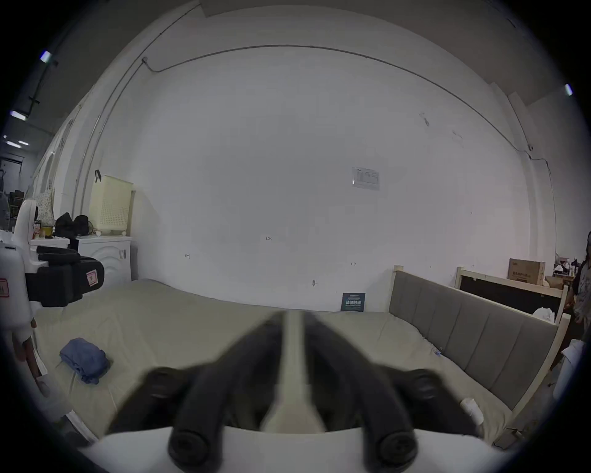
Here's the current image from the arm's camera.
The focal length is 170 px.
<question>What depth would a depth sensor at the camera report for the surface at 399,261? Use mm. Answer in a sentence.</question>
<answer>The camera sees the surface at 399,261 at a depth of 1175 mm.</answer>
<question>How far from the surface at 330,171 is the surface at 309,234? Use mm. Answer in a sentence.</question>
<answer>distance from the surface at 309,234 to the surface at 330,171 is roughly 472 mm</answer>
<question>Judging by depth only, is the surface at 177,322 nearer to the viewer than the surface at 261,108?</question>
<answer>yes</answer>
<question>Give me the depth of the surface at 161,257. Use mm. Answer in a sentence.</question>
<answer>The camera is separated from the surface at 161,257 by 1180 mm.</answer>
<question>what is distance of the surface at 155,327 to the camera
Use mm. Answer in a sentence.</question>
<answer>The distance from the camera to the surface at 155,327 comes out to 565 mm.</answer>
